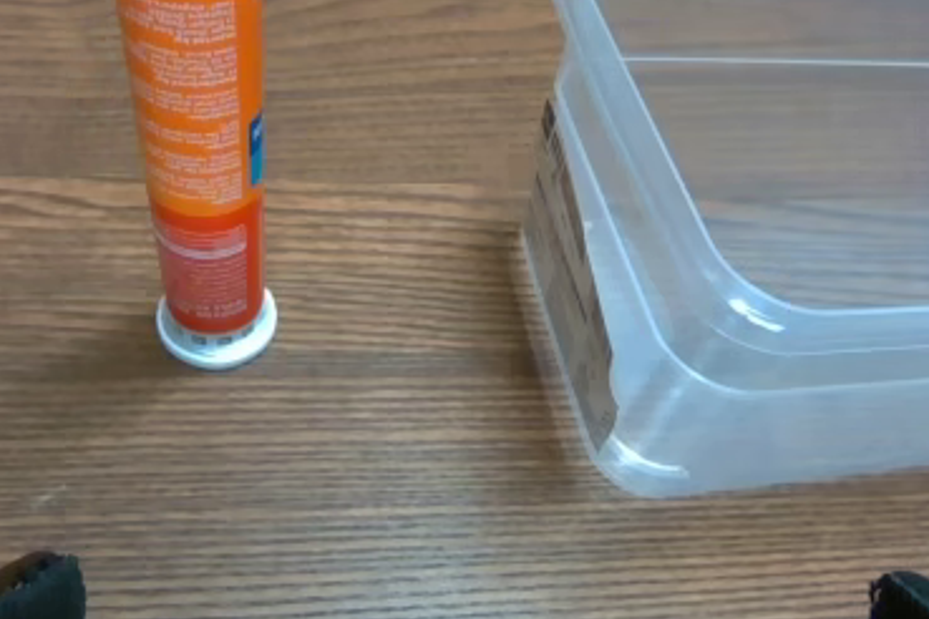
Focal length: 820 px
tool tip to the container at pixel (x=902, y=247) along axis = 23.1 cm
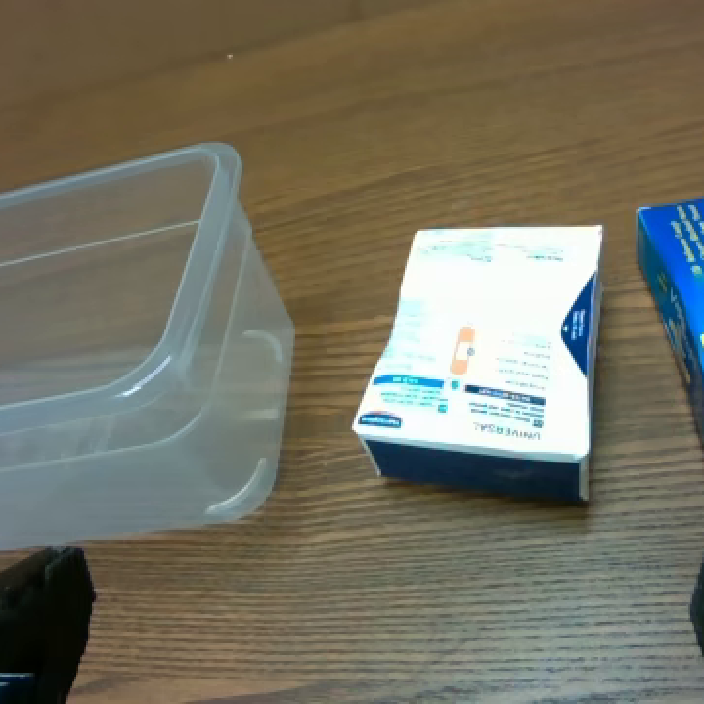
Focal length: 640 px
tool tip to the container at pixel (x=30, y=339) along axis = 24.0 cm
